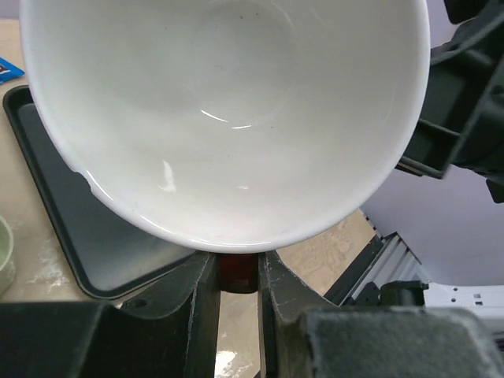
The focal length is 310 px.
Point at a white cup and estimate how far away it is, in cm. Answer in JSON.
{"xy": [233, 126], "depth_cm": 13.6}
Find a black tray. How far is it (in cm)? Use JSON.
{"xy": [113, 257], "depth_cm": 41.3}
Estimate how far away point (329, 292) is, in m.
0.578
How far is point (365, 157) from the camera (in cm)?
10.6
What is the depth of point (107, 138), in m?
0.103
